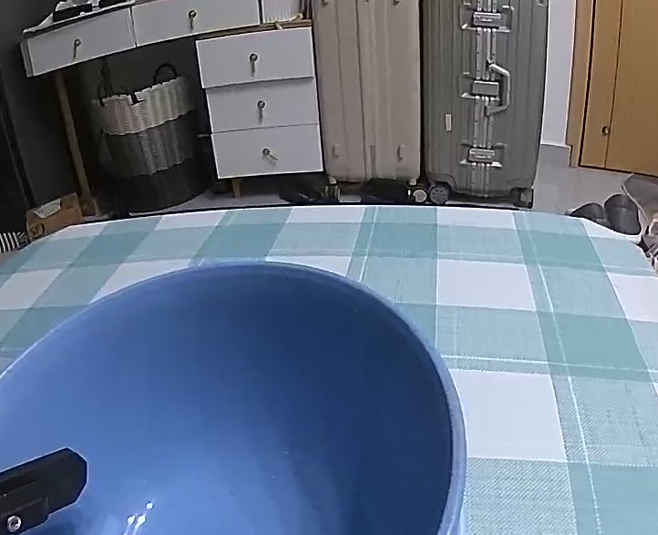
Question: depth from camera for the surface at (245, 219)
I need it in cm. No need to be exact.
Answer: 65 cm

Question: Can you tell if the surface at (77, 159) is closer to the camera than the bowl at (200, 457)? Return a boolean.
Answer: false

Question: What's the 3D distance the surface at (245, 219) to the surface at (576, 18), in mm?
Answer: 2265 mm

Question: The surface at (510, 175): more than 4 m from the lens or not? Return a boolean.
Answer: false

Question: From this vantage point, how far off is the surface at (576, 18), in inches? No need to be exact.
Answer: 87 in

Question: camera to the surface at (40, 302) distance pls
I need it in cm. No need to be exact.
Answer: 54 cm

